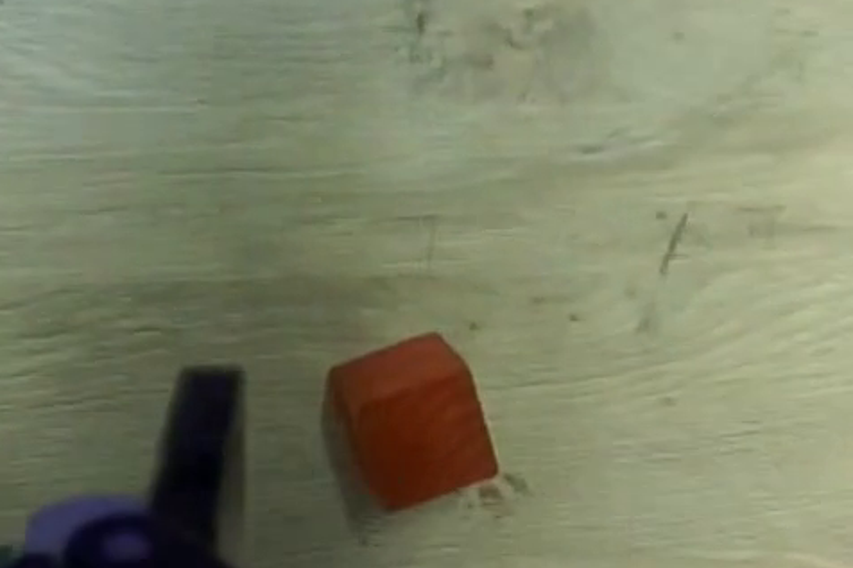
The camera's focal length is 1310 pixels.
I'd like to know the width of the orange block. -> About 0.046 meters across.
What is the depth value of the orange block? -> 0.425 meters.
